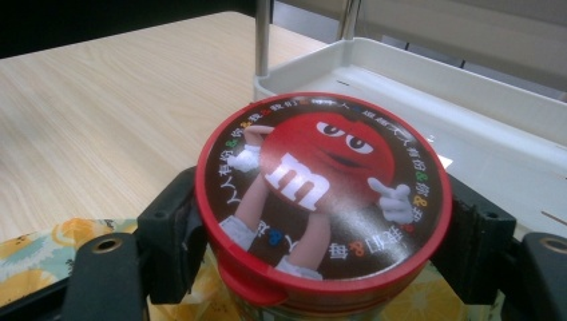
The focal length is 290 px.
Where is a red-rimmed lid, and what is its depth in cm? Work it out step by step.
Pixel: (324, 190)
Endpoints: (199, 205), (447, 182)
Size in the image = √((447 − 199)² + (205 − 182)²) = 249 px
Actual size ≈ 6.4 cm
Distance from the camera = focal length × actual size ÷ size in the image = 290 × 6.4 ÷ 249 = 7.5 cm
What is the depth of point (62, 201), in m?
0.25
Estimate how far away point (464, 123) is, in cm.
33.1
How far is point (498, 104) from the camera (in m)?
0.33
